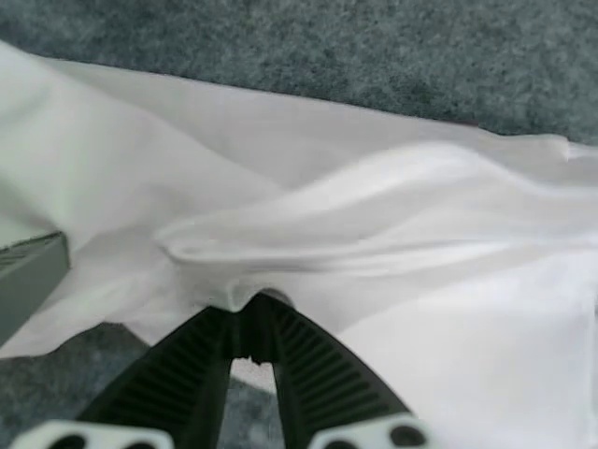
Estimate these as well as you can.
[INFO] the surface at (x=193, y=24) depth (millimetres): 159
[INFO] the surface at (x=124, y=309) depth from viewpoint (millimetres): 137
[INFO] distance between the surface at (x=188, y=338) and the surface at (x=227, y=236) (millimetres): 39
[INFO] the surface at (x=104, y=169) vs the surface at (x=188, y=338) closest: surface at (x=188, y=338)
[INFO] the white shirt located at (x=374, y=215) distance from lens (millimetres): 134
